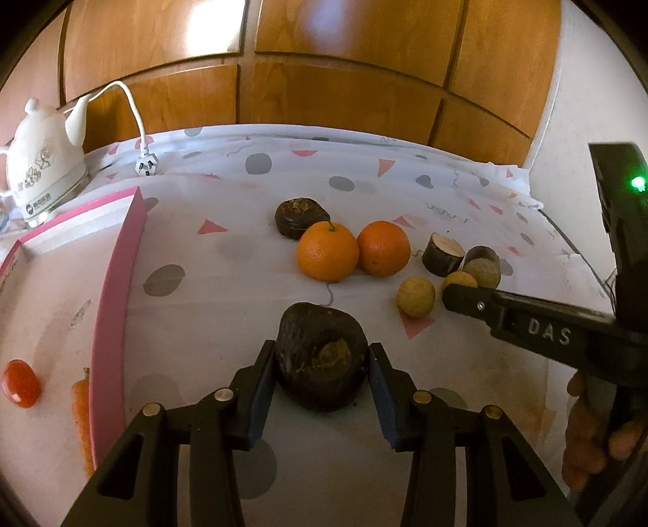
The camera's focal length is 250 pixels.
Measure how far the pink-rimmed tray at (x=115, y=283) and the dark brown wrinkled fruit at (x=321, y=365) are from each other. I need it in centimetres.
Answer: 12.3
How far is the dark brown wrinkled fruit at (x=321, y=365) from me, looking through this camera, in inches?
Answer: 3.8
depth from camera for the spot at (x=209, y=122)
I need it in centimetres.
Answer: 33.2
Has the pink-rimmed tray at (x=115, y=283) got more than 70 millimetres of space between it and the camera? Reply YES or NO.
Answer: YES.
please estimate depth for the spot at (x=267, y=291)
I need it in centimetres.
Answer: 15.0
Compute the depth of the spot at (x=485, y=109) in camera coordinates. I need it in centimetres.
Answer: 37.9
